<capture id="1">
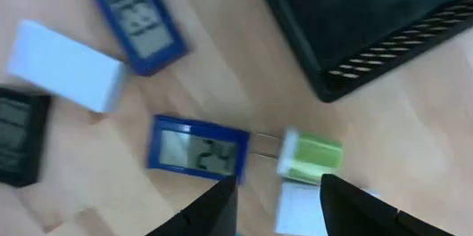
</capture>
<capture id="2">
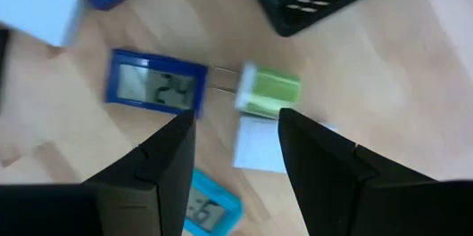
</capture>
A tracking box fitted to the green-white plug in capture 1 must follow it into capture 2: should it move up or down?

up

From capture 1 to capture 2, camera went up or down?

down

